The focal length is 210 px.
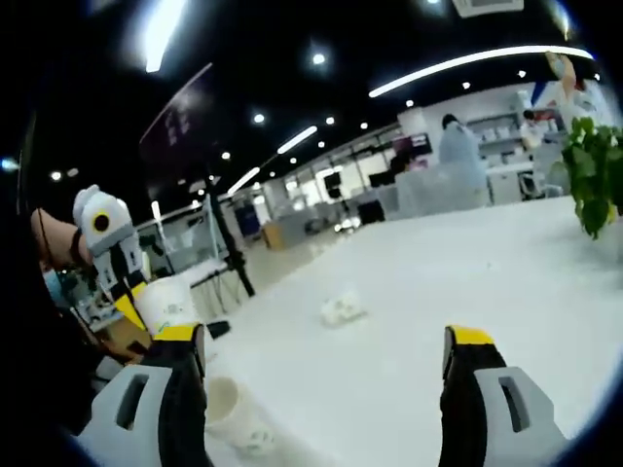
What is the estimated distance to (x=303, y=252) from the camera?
4.517 metres

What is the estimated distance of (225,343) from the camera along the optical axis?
42.7 cm

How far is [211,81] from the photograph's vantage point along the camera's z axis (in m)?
0.479

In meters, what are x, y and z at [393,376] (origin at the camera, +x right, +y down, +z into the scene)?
(0.099, 0.192, 0.225)

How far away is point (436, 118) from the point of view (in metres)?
3.678

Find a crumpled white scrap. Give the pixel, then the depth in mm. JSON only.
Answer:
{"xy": [341, 309], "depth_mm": 382}

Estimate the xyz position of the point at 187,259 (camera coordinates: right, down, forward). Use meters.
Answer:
(-3.586, 0.599, 4.647)

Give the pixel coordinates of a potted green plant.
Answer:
(596, 175)

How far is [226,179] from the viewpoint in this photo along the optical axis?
485.9cm

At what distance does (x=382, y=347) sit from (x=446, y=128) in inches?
95.15

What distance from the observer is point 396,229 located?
96.6 cm

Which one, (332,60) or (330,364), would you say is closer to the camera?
(330,364)

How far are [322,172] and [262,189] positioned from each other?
5.528ft

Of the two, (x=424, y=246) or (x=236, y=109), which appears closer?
(x=424, y=246)

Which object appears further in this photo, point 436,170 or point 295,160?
point 295,160

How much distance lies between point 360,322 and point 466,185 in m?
0.902

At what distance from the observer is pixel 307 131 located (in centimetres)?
425.9

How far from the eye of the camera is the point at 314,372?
28.2 cm

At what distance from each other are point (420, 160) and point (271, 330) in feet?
9.671
